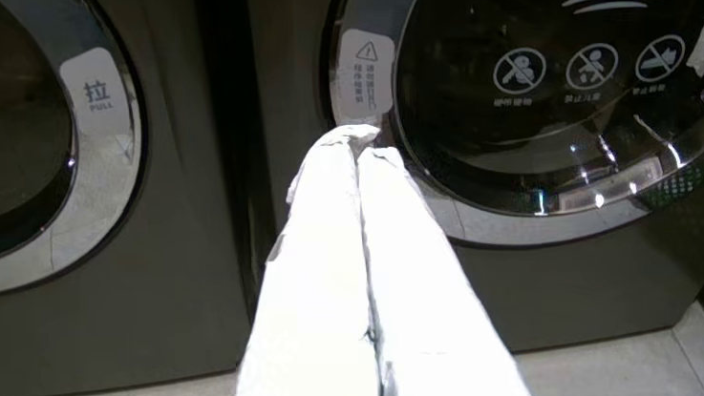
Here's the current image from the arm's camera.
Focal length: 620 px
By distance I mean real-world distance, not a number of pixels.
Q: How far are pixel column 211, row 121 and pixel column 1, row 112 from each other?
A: Approximately 215 millimetres.
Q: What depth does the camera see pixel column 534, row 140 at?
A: The depth is 753 millimetres.
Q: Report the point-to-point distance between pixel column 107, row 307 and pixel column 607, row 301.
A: ~739 millimetres
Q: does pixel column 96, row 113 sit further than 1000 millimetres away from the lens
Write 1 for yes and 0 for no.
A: 0
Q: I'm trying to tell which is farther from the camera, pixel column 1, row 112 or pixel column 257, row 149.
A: Farther: pixel column 257, row 149
